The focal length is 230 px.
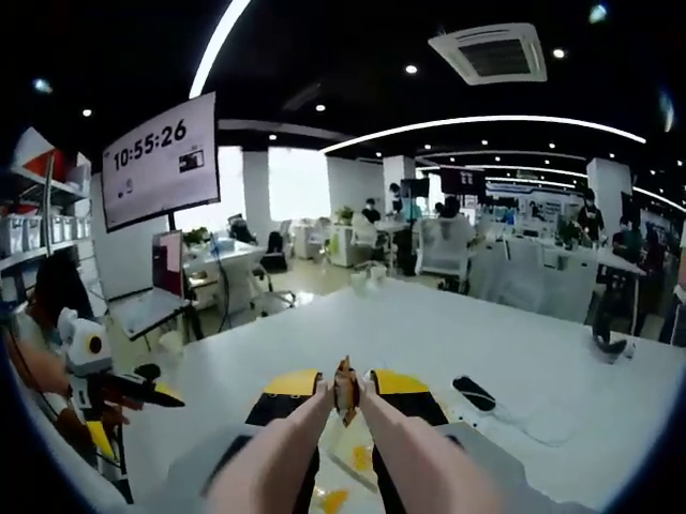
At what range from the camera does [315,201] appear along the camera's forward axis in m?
5.57

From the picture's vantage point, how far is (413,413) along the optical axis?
65mm

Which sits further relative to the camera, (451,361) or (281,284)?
(281,284)

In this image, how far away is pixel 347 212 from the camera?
4221mm

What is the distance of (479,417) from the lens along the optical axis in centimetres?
30.8

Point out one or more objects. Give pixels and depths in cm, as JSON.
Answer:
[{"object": "table", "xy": [516, 333], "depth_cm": 54.8}, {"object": "small orange-brown wrapped snack", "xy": [344, 388], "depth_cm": 11.2}]

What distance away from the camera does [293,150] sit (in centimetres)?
491.4

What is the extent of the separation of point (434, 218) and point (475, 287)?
85.1cm

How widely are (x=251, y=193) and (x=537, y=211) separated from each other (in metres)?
7.22

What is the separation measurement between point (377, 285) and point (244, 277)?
2095mm

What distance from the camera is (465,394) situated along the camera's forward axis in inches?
14.44

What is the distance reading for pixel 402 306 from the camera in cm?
82.3

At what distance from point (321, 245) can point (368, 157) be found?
327.7 cm

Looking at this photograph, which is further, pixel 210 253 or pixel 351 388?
pixel 210 253

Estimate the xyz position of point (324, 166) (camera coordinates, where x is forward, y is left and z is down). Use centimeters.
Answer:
(559.9, 61.7, -263.8)

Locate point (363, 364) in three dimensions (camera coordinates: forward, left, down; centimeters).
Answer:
(51.9, -4.0, 24.2)

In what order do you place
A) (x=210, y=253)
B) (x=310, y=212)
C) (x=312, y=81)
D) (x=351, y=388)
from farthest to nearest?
(x=310, y=212) > (x=312, y=81) > (x=210, y=253) > (x=351, y=388)

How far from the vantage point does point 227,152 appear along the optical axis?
3895 mm
